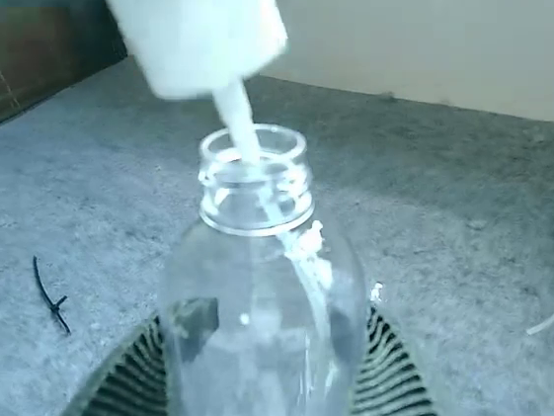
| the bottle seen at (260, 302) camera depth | 9.3 centimeters. |
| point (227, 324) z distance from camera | 9.4 centimeters. |
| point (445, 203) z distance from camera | 35.8 centimeters. |
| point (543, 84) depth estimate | 41.1 centimeters. |
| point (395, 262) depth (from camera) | 31.8 centimeters. |
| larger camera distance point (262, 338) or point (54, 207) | Point (54, 207). |
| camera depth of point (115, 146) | 52.6 centimeters. |
